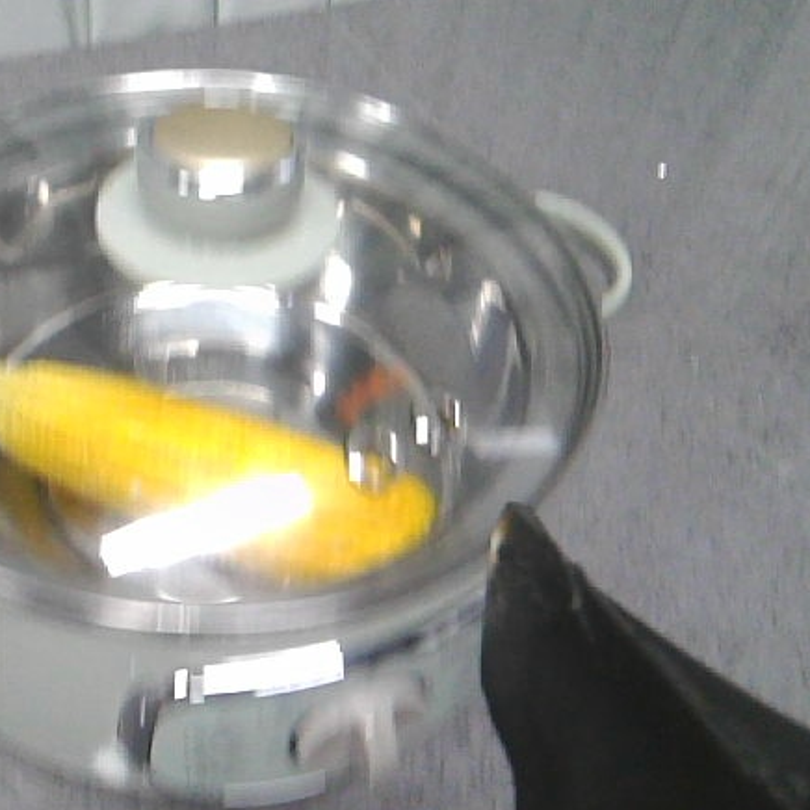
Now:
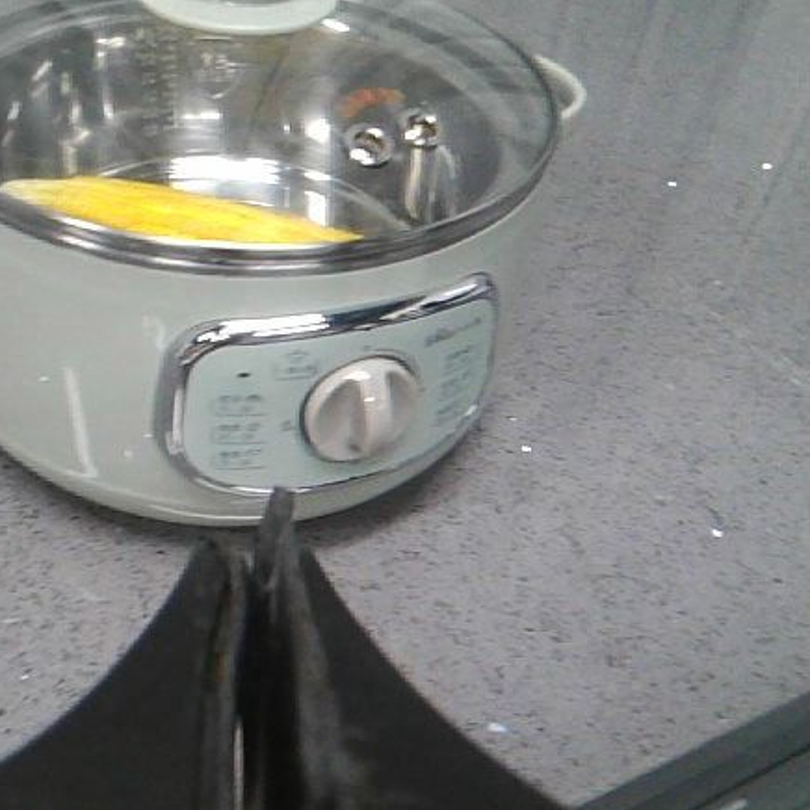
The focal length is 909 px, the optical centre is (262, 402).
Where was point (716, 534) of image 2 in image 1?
hidden
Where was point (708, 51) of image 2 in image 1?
[750, 62]
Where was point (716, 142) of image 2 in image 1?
[757, 194]
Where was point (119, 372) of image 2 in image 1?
[75, 704]
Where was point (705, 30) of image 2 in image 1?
[746, 33]
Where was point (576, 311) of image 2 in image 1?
[600, 443]
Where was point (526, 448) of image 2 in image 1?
hidden
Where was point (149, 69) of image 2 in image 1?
hidden
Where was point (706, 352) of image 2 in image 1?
[744, 498]
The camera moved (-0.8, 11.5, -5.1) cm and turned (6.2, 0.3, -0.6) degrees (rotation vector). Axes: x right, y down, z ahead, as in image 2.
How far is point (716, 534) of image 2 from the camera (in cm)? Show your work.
Match in image 1: hidden, so can't triangulate
Estimated depth ≈ 37.2 cm
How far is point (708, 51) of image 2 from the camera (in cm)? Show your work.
Match in image 1: (750, 62)
Lens distortion: small
With the camera's turn undone = (750, 62) rotated by (-6.2, -0.3, 0.6) degrees = (731, 176)
Disparity in y = 176 - 51 = 125 px
Pixels from centre = 176 - 402 = -226 px
Depth = (focal length * move down - pixels from centre * move ahead) / disparity = (909 * 11.5 - (-226) * (-5.1)) / 125 = (10453.5 - 1152.6) / 125 = 9300.9 / 125 = 74.4 cm
